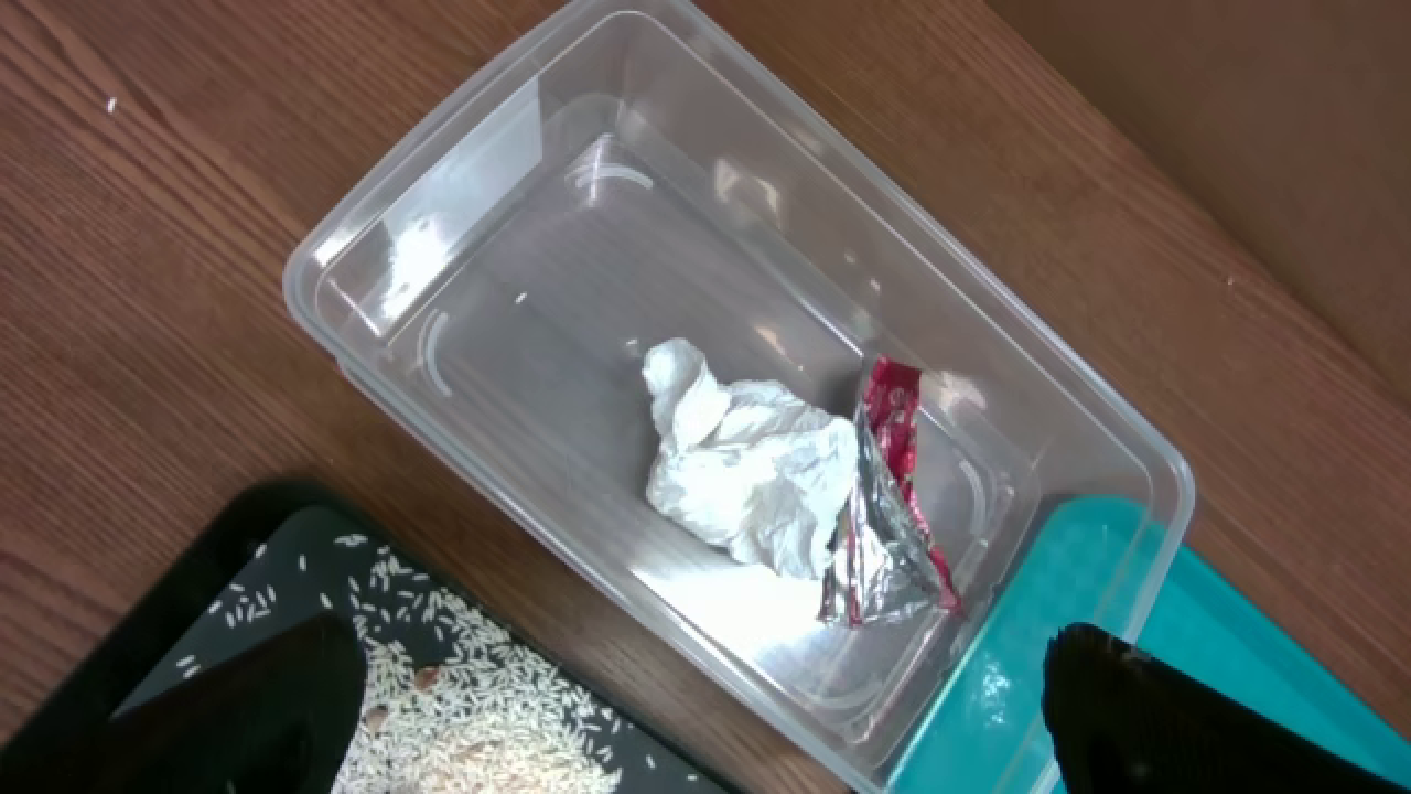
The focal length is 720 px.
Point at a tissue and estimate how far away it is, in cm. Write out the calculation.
Pixel: (757, 453)
Edges: (656, 425), (839, 508)
Apparent size = sqrt((839 - 656)**2 + (508 - 425)**2) = 201 px
Actual size ~ 8.9 cm
Distance = focal length * actual size / apparent size = 720 * 8.9 / 201 = 31.9 cm
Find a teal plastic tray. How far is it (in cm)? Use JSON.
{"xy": [982, 750], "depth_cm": 35.8}
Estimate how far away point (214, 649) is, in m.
0.286
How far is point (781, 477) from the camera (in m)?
0.317
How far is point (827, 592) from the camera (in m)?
0.345
